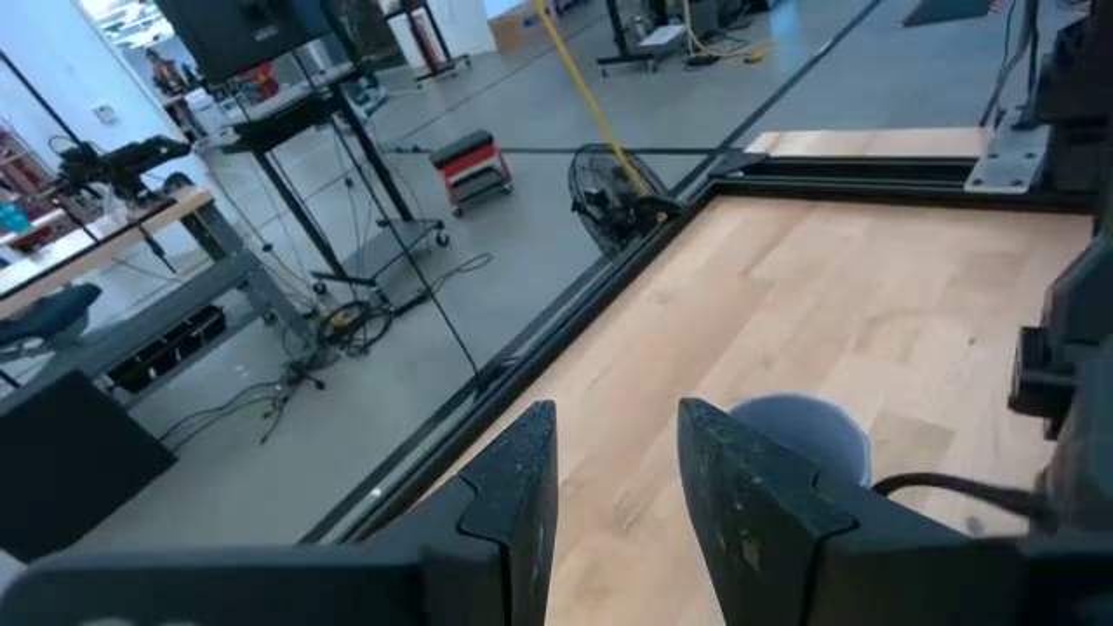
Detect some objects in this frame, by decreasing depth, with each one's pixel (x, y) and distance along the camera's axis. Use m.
1. cardboard box: [520, 25], 6.484 m
2. black rolling cart: [439, 58], 6.226 m
3. red rolling stool: [472, 166], 3.453 m
4. gray workbench: [235, 268], 2.596 m
5. black rolling cart: [326, 99], 2.571 m
6. black chair: [56, 324], 2.401 m
7. black monitor: [72, 454], 2.120 m
8. black fan: [609, 204], 1.948 m

